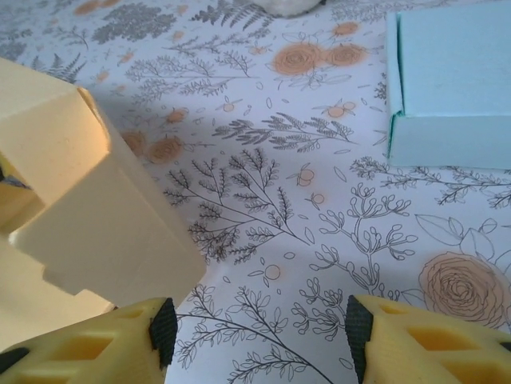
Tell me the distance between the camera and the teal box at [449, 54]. 0.182 m
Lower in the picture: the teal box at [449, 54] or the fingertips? the fingertips
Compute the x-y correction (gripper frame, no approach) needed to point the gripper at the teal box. 0.113 m to the right, 0.068 m up
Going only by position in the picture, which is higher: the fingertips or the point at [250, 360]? the fingertips
